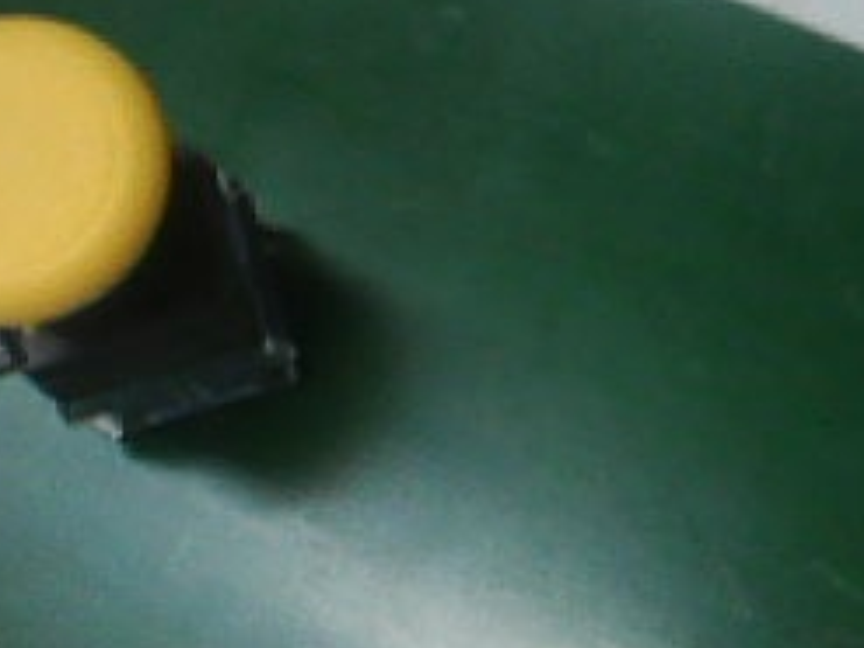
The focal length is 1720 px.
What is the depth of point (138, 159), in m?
0.204
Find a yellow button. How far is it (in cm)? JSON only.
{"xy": [8, 169], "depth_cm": 20.4}
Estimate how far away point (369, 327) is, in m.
0.268
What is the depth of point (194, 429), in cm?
26.8
